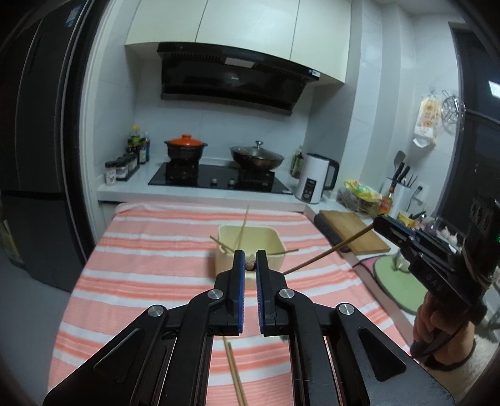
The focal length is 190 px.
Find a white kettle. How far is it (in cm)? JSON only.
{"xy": [316, 178], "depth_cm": 90.9}
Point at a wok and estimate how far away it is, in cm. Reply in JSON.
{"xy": [256, 157], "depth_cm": 98.3}
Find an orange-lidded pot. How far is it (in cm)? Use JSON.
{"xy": [185, 148], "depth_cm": 94.5}
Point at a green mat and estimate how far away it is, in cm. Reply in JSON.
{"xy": [397, 284], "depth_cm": 43.6}
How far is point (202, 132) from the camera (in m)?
1.243
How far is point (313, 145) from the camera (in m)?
1.288
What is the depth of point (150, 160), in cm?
121.1
